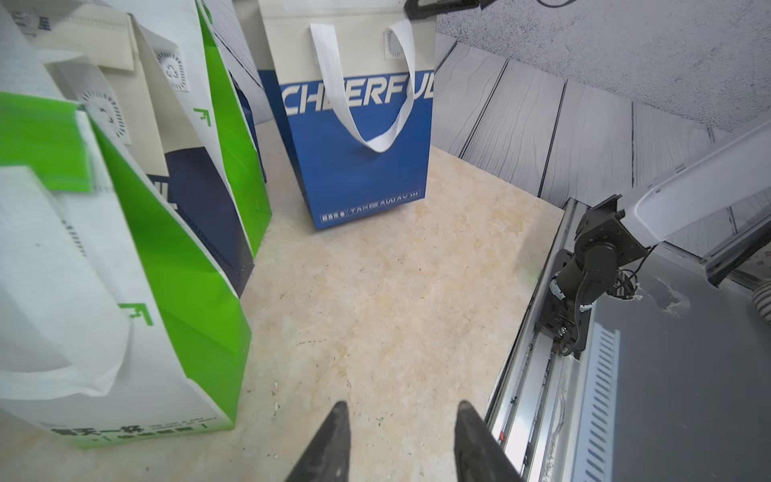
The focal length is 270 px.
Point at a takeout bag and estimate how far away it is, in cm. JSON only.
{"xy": [358, 166], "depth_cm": 37.3}
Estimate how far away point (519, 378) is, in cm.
35.1
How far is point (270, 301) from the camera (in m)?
0.351
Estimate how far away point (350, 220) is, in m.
0.477
